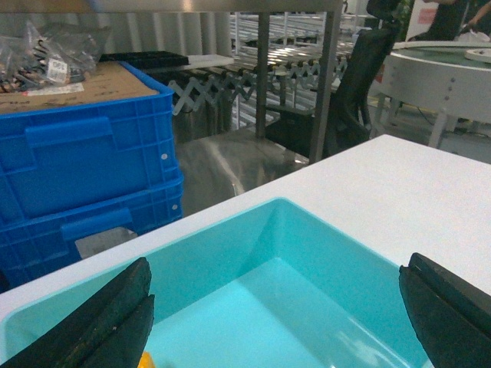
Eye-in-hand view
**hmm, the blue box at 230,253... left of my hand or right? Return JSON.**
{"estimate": "left"}

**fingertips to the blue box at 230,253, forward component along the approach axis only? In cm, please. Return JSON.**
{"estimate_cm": 22.1}

